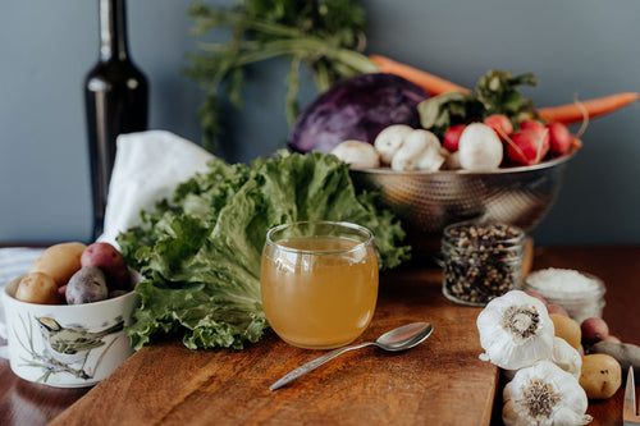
> What's the z-distance of the leafy greens at (233,239) from the camera? Use inches.
34.4
> Judge whether the metal spoon at (383,342) lies more than 43 in away from the camera. (yes/no)
no
> What distance is the glass cup at (319,282) from the camera at? Use inches.
30.9
